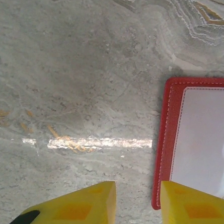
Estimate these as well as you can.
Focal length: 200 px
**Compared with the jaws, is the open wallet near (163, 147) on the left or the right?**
right

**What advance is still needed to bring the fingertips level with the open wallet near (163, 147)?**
about 5.2 centimetres

